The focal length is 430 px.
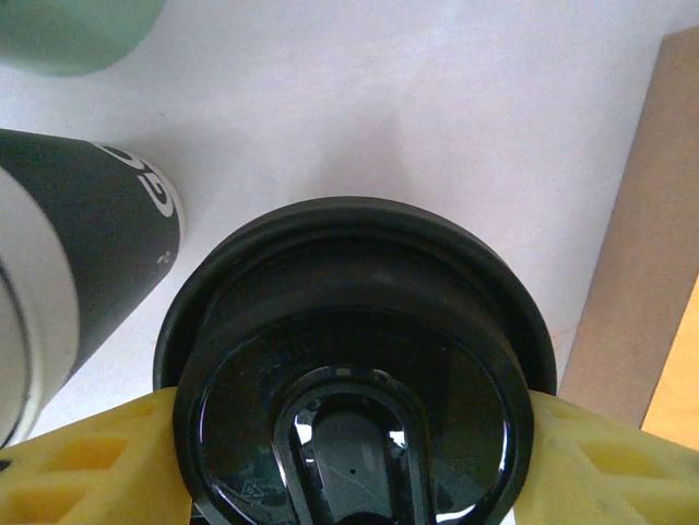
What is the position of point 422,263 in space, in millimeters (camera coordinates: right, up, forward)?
(14, 0, 80)

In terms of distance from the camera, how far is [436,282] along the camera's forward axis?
3.00 inches

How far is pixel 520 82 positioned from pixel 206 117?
126mm

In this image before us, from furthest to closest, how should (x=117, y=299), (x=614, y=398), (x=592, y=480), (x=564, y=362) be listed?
(x=564, y=362) > (x=614, y=398) > (x=117, y=299) > (x=592, y=480)

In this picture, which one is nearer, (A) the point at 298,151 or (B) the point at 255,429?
(B) the point at 255,429

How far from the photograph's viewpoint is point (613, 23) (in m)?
0.161

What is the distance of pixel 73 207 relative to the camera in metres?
0.107

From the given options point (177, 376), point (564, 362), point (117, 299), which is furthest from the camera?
point (564, 362)

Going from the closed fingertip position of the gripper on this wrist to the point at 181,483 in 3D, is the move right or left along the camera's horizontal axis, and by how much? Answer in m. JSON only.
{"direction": "left", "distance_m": 0.035}

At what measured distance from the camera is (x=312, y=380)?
7.4 centimetres

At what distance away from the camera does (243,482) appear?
0.274ft

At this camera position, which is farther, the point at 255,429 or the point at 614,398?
the point at 614,398

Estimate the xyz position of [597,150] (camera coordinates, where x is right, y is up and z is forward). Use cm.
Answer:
(10.3, 4.6, 17.4)

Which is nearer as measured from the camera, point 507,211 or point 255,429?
point 255,429

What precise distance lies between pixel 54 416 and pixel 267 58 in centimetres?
20.5

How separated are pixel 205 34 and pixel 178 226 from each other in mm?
76

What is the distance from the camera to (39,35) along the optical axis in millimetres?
132

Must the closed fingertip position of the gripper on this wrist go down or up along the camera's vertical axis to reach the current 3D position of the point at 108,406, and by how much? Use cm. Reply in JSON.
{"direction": "down", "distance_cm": 3.9}

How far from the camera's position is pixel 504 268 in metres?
0.084

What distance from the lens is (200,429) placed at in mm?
80

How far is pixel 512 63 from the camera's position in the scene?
166 millimetres

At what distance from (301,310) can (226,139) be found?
0.128 meters

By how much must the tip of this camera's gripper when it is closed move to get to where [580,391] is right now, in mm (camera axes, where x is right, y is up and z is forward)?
(102, -23, 94)

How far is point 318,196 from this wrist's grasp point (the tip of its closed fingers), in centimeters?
10.9

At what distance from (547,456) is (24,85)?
22.1 cm

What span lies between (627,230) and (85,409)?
0.264m

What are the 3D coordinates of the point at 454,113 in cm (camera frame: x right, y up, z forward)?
(4.3, 6.0, 17.2)
